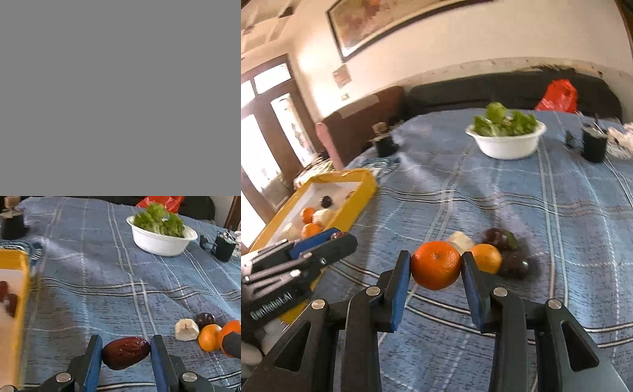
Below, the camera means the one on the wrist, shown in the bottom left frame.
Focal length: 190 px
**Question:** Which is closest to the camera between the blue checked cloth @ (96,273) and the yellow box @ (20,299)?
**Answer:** The yellow box

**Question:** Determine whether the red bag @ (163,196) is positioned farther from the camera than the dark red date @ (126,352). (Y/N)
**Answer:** Y

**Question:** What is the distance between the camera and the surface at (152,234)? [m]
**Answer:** 0.332 m

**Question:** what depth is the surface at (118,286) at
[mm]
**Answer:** 282 mm

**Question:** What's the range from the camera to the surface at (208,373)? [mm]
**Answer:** 192 mm

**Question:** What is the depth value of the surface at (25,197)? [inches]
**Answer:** 49.7 in

